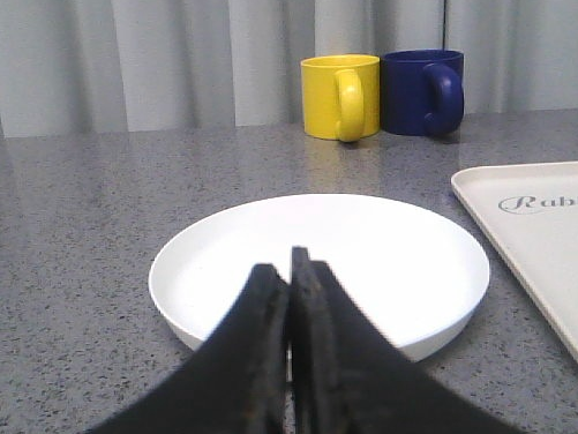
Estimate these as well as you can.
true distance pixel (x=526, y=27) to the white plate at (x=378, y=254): 44.4cm
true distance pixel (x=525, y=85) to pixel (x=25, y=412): 63.4cm
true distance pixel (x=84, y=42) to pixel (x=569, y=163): 56.0cm
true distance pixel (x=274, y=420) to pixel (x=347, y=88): 51.0cm
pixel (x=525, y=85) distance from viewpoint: 68.0cm
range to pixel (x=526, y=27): 65.4cm
